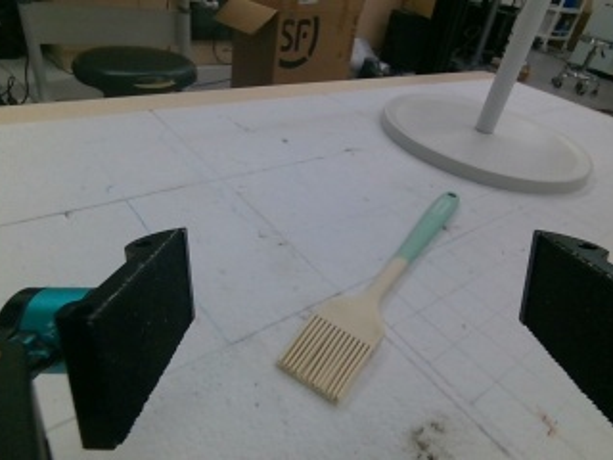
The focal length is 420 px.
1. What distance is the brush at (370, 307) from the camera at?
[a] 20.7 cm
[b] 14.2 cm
a
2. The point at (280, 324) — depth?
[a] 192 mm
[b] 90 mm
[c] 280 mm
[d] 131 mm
a
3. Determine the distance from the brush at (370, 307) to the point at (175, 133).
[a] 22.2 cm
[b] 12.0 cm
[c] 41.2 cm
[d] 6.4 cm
a
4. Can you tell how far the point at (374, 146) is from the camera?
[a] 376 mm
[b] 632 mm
a
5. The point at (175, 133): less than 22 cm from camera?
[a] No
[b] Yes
a
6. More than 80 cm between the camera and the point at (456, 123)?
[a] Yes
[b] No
b
